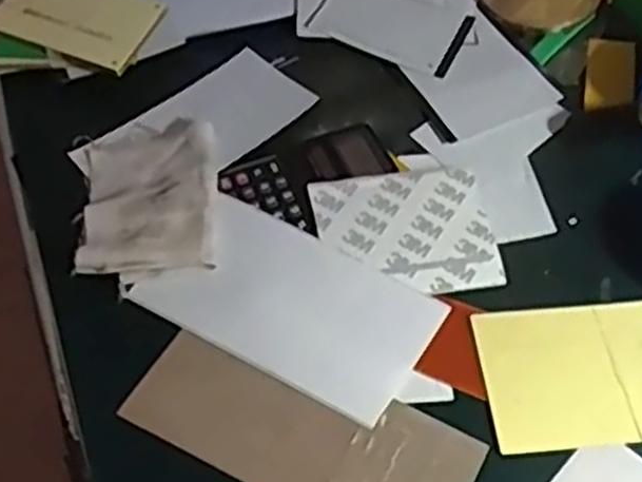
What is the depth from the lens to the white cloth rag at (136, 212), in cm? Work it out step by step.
Edges: (140, 127), (140, 279)
Actual size across the line of sight ≈ 8.7 cm
Apparent size = 279 − 127 = 152 px
Focal length ≈ 850 px
Distance from the camera = focal length × actual size / apparent size = 850 × 8.7 / 152 = 48.7 cm
